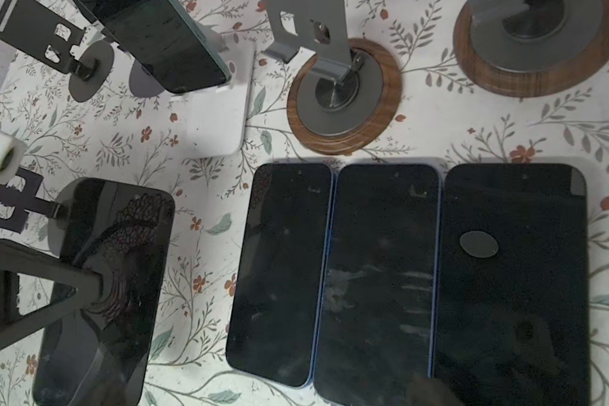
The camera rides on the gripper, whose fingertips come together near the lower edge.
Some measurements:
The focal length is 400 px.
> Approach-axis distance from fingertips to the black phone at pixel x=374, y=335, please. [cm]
11.5
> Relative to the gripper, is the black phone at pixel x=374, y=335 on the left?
No.
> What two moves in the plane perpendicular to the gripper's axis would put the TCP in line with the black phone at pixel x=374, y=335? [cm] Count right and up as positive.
6.7, -10.7
